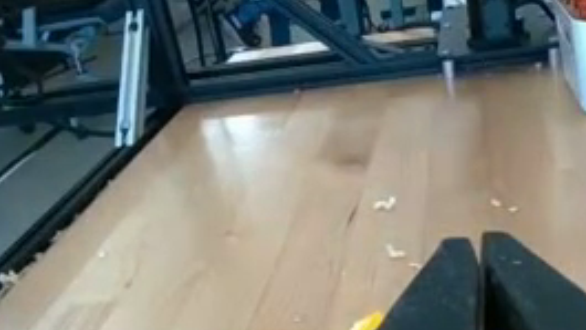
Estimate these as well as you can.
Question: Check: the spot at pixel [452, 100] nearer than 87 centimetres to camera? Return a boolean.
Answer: True

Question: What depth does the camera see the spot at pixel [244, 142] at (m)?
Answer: The spot at pixel [244, 142] sits about 0.671 metres away.

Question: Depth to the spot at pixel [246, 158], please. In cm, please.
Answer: 63.6 centimetres from the camera.

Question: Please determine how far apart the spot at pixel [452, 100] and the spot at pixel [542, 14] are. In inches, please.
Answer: 6.9 inches

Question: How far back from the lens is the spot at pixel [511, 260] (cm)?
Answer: The depth is 9.2 centimetres.

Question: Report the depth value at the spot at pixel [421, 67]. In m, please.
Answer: It's 0.742 metres away.

